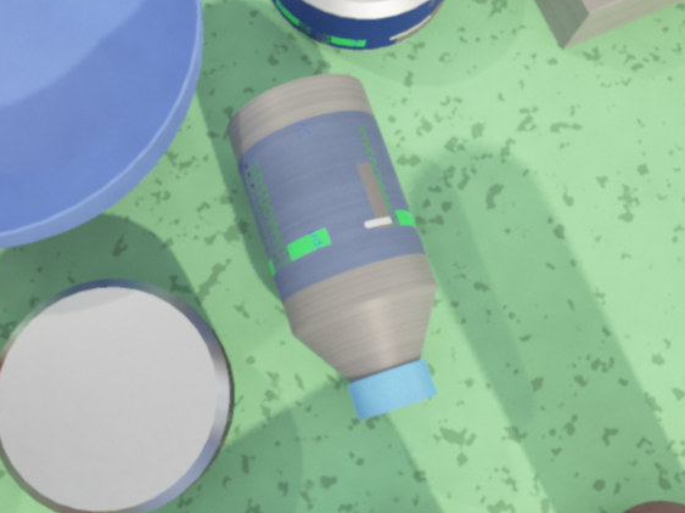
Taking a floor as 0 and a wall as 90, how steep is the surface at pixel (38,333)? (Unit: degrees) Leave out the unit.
0
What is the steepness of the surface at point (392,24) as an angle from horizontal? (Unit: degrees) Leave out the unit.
90
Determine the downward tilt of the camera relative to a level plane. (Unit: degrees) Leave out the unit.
77
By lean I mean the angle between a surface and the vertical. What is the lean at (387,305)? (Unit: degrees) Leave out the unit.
56
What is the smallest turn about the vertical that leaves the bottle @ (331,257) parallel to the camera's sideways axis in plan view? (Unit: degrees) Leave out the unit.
71
